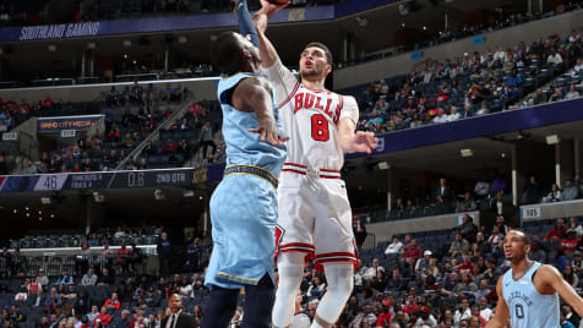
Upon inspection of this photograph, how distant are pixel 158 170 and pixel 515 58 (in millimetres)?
13787

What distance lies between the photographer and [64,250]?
35792 millimetres

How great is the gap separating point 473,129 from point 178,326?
1782cm

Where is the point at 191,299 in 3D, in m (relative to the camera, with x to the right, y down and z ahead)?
(-2.78, 3.77, 25.81)

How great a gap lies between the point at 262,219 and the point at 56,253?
31.6 m

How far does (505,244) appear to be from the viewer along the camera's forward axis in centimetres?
809

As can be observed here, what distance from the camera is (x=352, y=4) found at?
37816mm

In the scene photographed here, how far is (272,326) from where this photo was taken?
648 cm

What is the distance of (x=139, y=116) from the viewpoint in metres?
39.7

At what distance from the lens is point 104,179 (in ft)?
118

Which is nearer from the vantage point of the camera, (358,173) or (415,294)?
(415,294)

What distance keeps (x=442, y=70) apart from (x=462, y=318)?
58.5 feet

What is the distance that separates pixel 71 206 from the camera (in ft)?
134

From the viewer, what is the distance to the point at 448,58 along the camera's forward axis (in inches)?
1386

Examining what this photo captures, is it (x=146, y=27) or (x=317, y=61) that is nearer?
(x=317, y=61)

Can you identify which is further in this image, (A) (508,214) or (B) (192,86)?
(B) (192,86)

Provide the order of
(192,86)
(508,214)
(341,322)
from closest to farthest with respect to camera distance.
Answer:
1. (341,322)
2. (508,214)
3. (192,86)

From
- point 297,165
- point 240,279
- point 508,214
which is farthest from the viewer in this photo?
point 508,214

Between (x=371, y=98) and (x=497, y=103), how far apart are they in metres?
7.86

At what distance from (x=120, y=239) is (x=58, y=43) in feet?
41.9

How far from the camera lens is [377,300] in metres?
20.5

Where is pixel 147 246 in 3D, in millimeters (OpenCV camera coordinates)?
(-5259, 3024, 33947)

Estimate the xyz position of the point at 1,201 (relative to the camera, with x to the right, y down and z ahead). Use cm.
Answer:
(-1227, 158, 3953)
